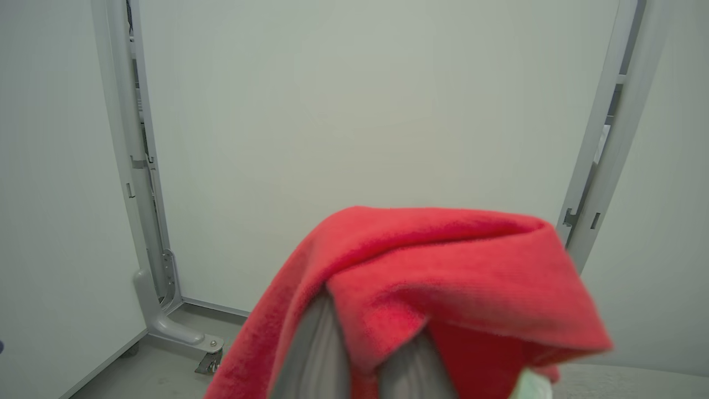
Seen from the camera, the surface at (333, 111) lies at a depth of 56.9 centimetres.
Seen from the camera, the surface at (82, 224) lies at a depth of 51.1 centimetres.
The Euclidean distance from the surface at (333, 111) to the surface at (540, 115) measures 39.9 centimetres.
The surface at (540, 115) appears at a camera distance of 50.0 centimetres.
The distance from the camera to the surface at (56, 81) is 43.6 centimetres.
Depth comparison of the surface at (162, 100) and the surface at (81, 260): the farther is the surface at (162, 100).
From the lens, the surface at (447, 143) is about 54.7 centimetres away.
